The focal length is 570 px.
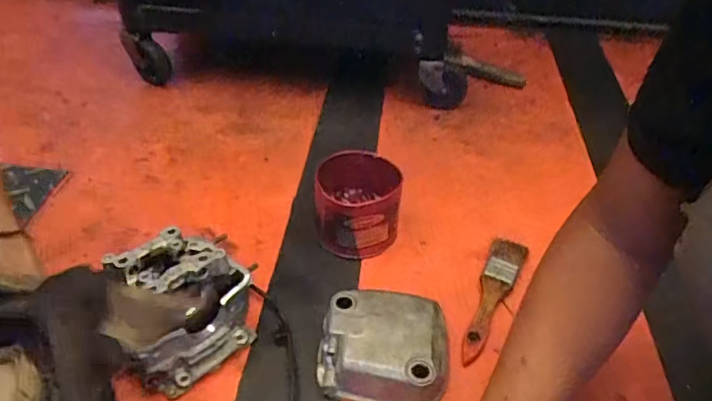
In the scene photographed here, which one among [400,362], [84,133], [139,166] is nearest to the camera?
[400,362]

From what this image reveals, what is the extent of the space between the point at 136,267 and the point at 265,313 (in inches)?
5.46

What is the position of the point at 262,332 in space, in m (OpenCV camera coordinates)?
(-0.093, 0.132, 0.571)

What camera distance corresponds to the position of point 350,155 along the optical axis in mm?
677

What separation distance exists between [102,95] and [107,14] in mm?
569

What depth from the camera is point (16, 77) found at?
0.944 meters

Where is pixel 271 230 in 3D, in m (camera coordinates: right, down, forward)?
(-0.103, 0.036, 0.698)

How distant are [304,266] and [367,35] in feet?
1.365

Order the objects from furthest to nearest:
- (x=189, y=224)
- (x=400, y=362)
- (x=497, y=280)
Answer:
(x=189, y=224)
(x=497, y=280)
(x=400, y=362)

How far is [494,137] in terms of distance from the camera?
2.862 feet

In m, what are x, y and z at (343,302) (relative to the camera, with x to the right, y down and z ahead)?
(-0.012, 0.098, 0.547)

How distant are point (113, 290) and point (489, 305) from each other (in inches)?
14.84

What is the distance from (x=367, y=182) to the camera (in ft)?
2.295

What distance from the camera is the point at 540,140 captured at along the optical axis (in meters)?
0.884

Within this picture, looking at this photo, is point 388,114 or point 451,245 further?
point 388,114

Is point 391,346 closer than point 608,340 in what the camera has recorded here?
No

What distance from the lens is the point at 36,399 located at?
0.357 meters

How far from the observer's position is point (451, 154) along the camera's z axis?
832 millimetres

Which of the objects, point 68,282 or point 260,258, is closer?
point 68,282

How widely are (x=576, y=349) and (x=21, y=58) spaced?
929 millimetres

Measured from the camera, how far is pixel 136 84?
3.299ft

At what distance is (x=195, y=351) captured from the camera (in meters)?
0.518

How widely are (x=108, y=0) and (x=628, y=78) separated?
1.238 m
